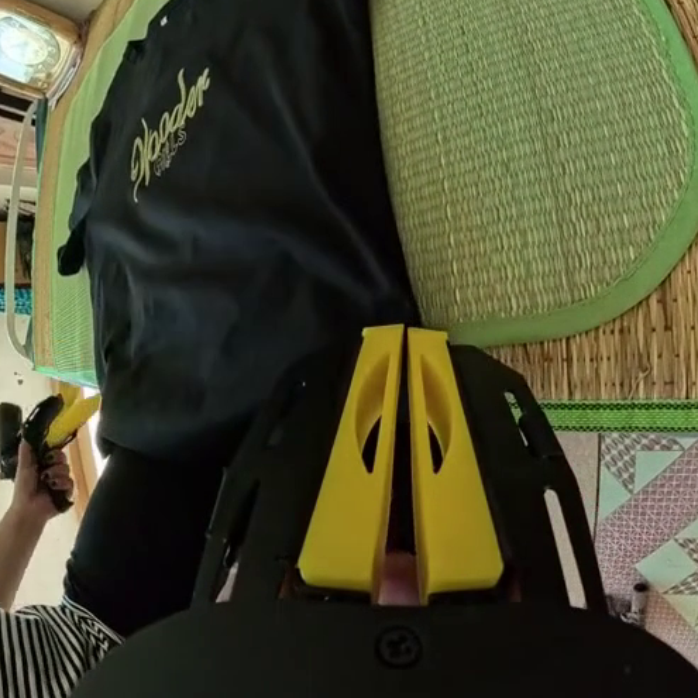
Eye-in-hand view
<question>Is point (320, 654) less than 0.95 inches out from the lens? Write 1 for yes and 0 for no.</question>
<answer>0</answer>
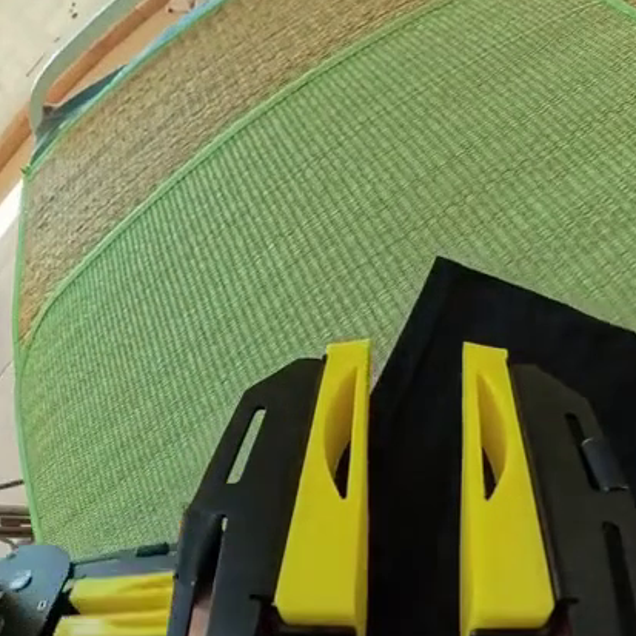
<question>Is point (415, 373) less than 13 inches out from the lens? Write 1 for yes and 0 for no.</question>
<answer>1</answer>
